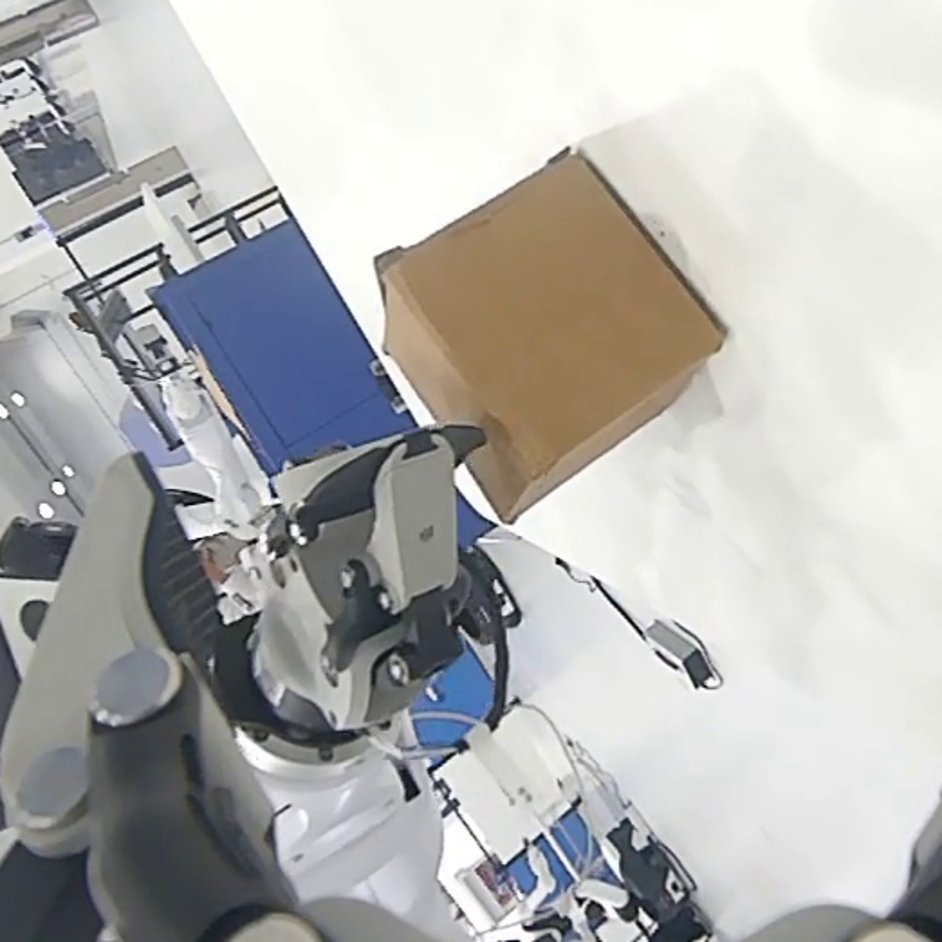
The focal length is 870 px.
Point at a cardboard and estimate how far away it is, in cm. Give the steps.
Pixel: (540, 320)
Opposite edges: (464, 217), (622, 437)
Size in pixels = √((622 − 464)² + (437 − 217)²) = 271 px
Actual size ≈ 8.6 cm
Depth = focal length × actual size ÷ size in pixels = 870 × 8.6 ÷ 271 = 27.6 cm
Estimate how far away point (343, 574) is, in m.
0.274
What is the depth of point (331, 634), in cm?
27.1
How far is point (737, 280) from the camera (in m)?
0.268
